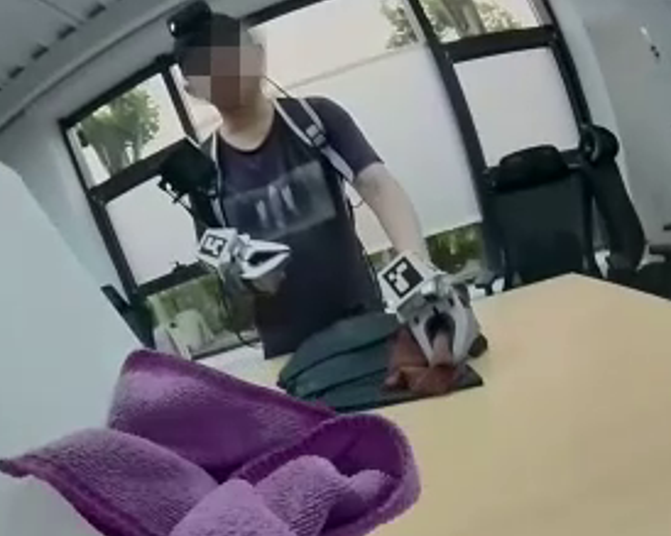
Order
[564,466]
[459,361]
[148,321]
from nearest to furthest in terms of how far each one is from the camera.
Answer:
[564,466], [459,361], [148,321]

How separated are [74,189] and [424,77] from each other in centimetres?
249.4

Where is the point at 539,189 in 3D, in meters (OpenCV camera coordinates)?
(0.970, -0.398, 1.809)

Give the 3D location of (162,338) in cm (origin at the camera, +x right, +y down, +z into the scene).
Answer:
(-121.9, 47.1, 240.6)

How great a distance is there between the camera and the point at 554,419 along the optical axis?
0.422 meters

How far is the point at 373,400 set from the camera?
0.556m

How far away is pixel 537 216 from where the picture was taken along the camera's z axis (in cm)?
182.9

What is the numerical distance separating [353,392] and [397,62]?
246.8 cm

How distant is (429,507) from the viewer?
0.325 m

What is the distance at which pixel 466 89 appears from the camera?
8.152ft

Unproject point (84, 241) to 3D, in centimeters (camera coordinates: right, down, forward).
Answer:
(-176.0, -29.0, 230.9)

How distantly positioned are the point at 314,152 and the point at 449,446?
783 millimetres

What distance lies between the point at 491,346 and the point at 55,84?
2.975m

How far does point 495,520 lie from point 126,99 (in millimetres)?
3058

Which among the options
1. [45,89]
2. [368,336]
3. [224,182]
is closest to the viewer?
[368,336]

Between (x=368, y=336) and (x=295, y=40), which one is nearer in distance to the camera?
(x=368, y=336)

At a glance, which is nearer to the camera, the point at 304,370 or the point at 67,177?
the point at 304,370

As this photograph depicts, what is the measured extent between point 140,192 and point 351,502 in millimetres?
2866

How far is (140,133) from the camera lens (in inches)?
96.76

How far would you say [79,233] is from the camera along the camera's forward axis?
2.283m

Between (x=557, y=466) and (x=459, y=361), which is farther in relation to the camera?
(x=459, y=361)

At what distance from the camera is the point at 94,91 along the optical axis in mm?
2312

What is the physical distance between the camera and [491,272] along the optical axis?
2636 millimetres
